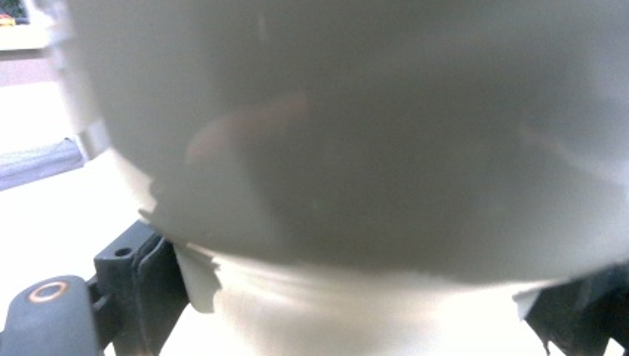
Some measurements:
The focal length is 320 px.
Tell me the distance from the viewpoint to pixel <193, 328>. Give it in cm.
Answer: 22.1 centimeters
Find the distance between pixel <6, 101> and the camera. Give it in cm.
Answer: 122.8 centimeters
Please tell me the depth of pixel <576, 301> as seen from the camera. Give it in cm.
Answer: 6.6 centimeters
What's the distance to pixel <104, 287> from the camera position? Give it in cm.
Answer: 6.8 centimeters
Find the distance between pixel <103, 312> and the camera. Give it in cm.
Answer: 6.4 centimeters
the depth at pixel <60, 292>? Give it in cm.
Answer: 6.3 centimeters
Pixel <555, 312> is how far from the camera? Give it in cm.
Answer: 7.0 centimeters
